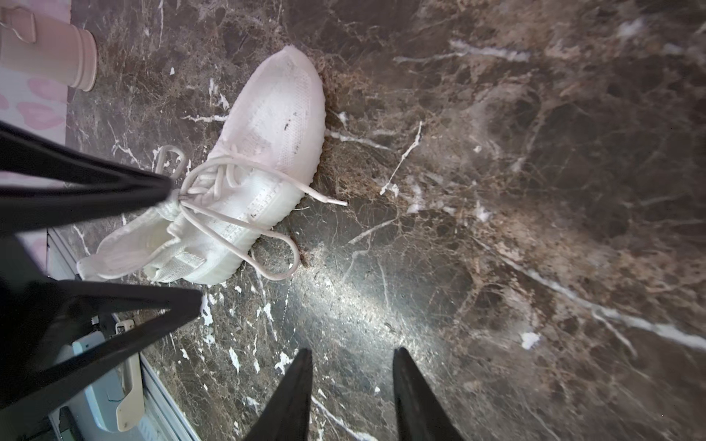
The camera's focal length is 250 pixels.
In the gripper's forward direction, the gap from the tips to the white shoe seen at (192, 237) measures 12.9cm.
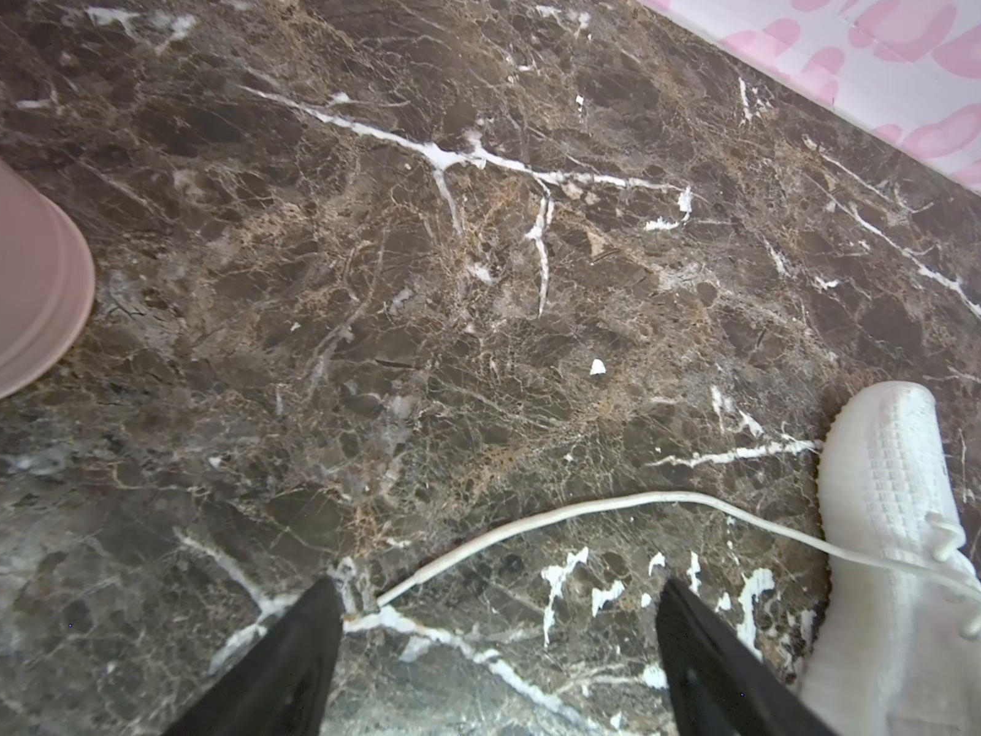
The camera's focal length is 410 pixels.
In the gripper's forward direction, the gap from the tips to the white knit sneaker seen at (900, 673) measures 5.3cm.
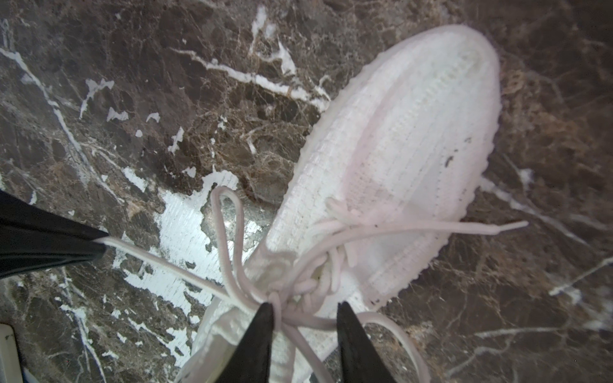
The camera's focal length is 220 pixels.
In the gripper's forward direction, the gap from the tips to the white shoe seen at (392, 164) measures 3.9cm.
